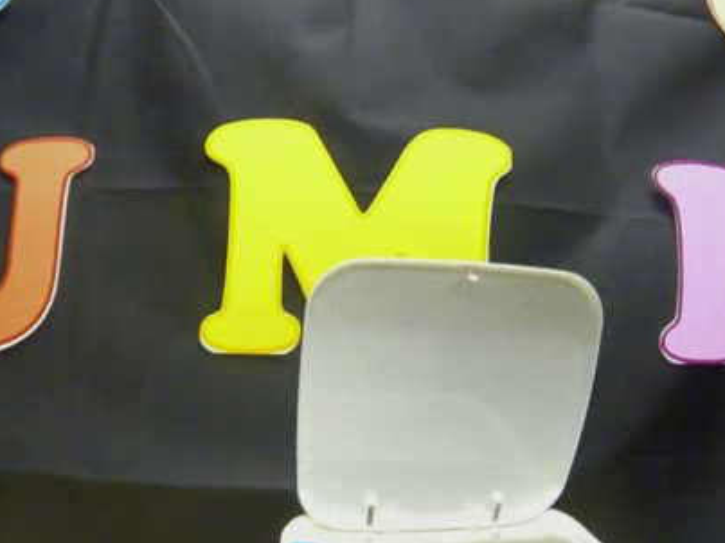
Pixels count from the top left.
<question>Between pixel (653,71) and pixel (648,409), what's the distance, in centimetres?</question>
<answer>46.7</answer>
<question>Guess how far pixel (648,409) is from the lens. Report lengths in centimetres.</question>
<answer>61.3</answer>
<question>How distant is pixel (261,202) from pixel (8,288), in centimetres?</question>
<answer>25.3</answer>
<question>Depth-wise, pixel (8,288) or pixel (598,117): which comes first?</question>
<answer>pixel (8,288)</answer>
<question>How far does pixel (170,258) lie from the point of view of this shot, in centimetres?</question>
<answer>48.8</answer>
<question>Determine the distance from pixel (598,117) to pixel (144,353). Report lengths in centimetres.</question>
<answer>54.2</answer>
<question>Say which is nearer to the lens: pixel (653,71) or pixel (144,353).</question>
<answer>pixel (144,353)</answer>
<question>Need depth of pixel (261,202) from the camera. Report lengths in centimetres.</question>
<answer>49.8</answer>
